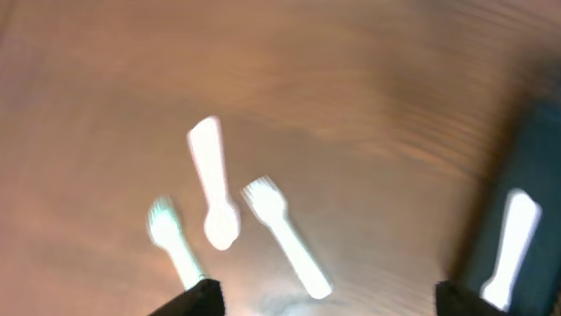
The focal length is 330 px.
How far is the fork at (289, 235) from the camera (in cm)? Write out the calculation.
Actual size ≈ 16.5 cm
Endpoints: (253, 181), (328, 294)
Size in the image = sqrt((328 - 253)^2 + (294 - 181)^2) = 136 px
Depth = focal length * actual size / size in the image = 330 * 16.5 / 136 = 40.0 cm
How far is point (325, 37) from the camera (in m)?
0.416
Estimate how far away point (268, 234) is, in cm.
40.3
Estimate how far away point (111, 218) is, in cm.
42.9
